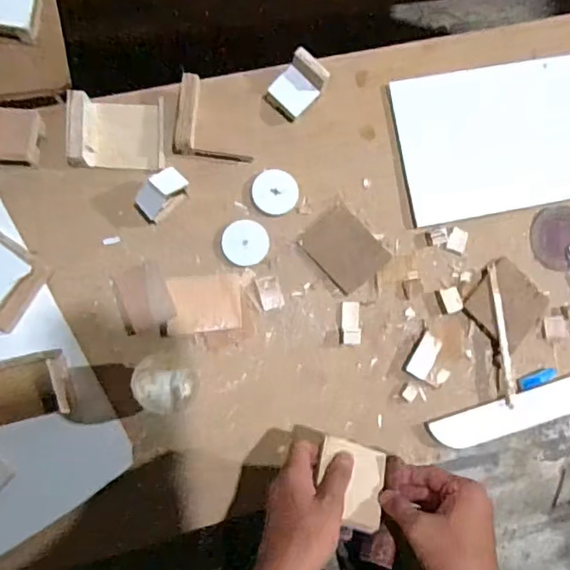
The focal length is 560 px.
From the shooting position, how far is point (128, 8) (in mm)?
711

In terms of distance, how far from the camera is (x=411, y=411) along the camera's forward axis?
0.662 metres

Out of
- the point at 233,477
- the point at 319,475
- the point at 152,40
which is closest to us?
the point at 319,475

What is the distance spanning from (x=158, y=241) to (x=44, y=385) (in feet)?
0.669

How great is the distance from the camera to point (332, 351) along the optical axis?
673 millimetres

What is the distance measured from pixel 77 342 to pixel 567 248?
0.612 metres

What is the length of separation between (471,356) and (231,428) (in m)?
0.305

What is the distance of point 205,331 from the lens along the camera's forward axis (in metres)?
0.658

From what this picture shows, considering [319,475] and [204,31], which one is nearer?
[319,475]

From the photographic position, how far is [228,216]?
689 millimetres

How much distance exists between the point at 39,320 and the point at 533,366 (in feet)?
1.944

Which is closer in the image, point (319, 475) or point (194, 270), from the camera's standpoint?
point (319, 475)

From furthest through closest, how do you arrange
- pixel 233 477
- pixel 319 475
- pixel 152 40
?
pixel 152 40 → pixel 233 477 → pixel 319 475

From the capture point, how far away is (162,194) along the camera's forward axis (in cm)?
63.3

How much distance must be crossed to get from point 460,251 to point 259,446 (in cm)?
34.5

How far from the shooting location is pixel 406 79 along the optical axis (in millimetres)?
719

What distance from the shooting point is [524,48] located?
759mm

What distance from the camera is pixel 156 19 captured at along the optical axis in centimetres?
73.0

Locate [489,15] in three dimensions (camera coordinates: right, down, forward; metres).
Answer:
(0.556, -0.726, 1.503)

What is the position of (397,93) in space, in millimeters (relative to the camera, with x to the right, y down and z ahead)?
(146, -245, 717)

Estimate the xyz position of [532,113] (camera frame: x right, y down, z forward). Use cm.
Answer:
(32.9, -22.6, 72.8)

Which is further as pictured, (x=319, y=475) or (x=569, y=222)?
(x=569, y=222)

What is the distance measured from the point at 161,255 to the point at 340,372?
257 mm
